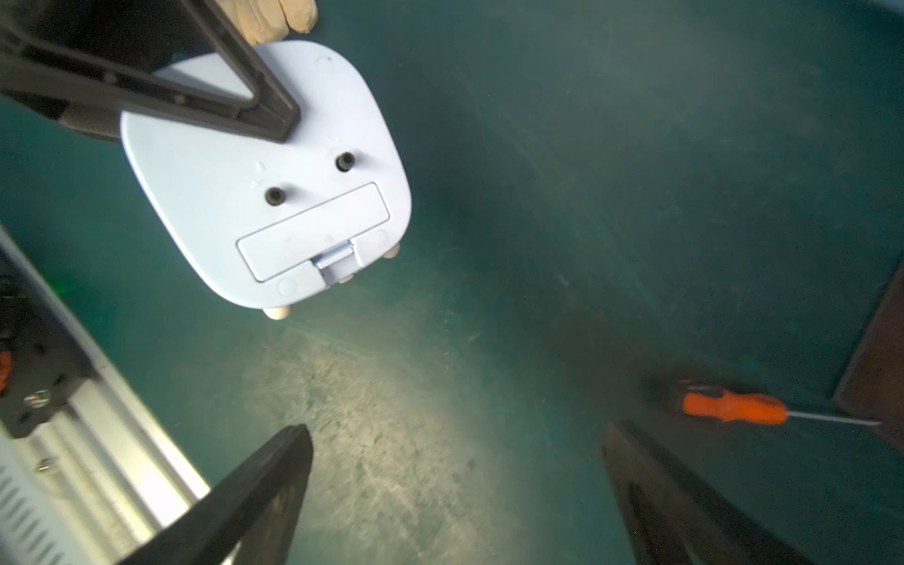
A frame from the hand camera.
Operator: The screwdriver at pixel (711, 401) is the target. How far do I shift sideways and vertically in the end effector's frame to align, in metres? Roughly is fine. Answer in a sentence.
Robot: The alignment correction needed for the screwdriver at pixel (711, 401) in the gripper's own frame is 0.19 metres to the right and 0.11 metres down.
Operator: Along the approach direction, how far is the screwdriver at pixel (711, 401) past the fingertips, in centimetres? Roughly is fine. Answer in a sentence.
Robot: The forward distance from the fingertips along the approach axis to the screwdriver at pixel (711, 401) is 11 centimetres.
